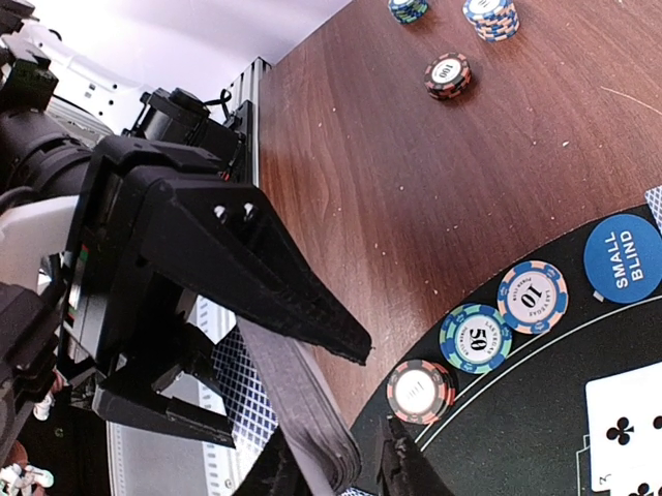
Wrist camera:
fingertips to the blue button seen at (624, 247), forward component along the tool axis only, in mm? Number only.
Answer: 69
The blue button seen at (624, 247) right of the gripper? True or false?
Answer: true
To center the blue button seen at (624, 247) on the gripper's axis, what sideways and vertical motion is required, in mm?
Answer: 152 to the right, then 28 up
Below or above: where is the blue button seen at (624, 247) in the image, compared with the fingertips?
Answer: above
